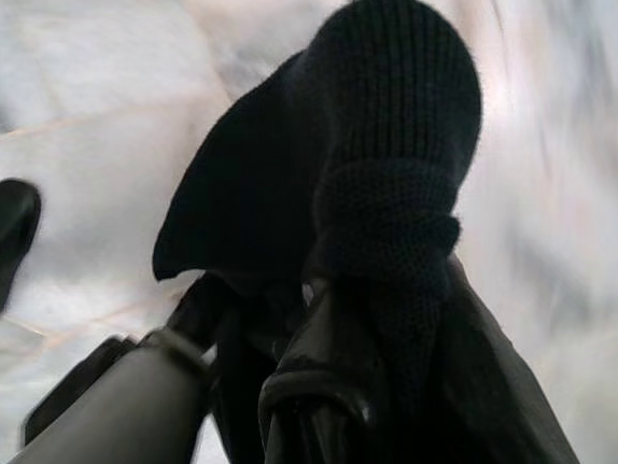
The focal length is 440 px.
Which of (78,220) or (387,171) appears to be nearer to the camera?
(387,171)

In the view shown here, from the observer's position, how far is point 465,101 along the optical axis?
6.6 centimetres

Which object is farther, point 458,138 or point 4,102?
point 4,102

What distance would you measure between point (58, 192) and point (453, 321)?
623mm

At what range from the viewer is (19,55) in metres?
0.56

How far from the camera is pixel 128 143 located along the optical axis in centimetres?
58.7

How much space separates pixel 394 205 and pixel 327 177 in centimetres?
1.2

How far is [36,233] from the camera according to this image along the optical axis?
568 mm

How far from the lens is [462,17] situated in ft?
2.18

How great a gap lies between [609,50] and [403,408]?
88.2 centimetres

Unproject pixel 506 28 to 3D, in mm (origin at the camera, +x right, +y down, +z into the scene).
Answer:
(314, -324, 676)

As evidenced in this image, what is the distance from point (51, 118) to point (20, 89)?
53 millimetres

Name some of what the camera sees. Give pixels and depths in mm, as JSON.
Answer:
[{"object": "dark knitted cloth", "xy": [390, 151], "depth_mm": 62}]

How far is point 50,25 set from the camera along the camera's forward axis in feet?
1.86

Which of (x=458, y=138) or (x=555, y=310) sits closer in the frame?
(x=458, y=138)

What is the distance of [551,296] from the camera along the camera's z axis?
28.22 inches

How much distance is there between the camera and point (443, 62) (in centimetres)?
6.4

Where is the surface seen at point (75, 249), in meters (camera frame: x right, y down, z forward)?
(-0.309, 0.022, 0.574)
